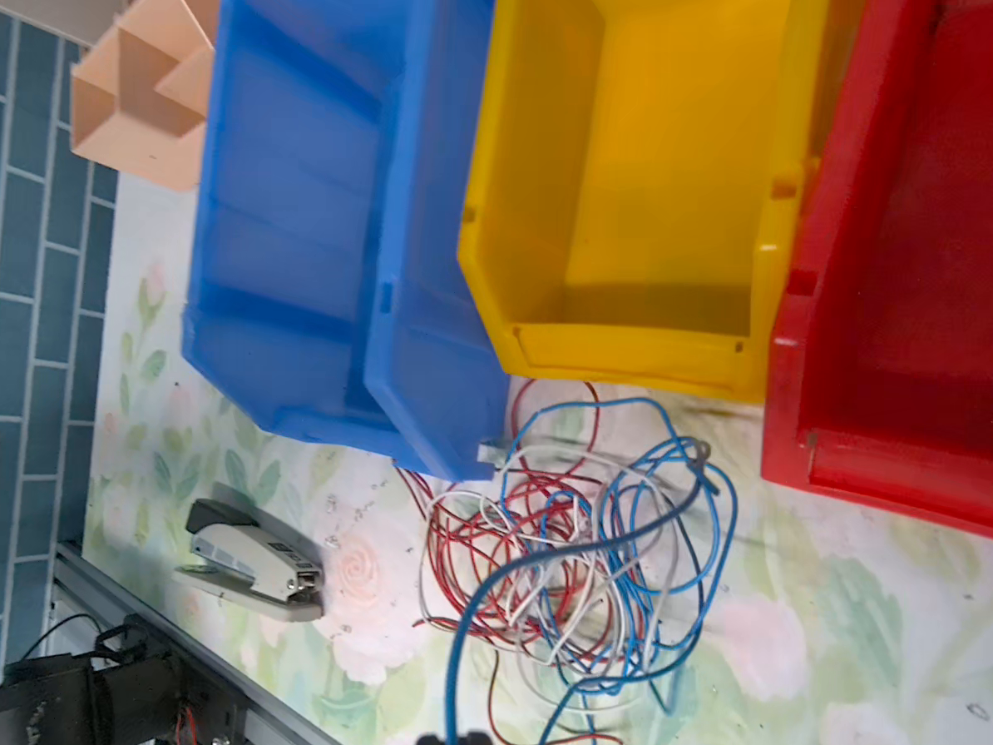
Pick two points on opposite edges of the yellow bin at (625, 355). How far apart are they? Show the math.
Physical span ~ 12.1 cm
Edges: (481, 113), (817, 165)
Span in the image = sqrt((817 - 481)**2 + (165 - 113)**2) = 340 px
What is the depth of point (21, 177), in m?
0.597
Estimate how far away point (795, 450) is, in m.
0.191
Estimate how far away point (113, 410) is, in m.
0.599
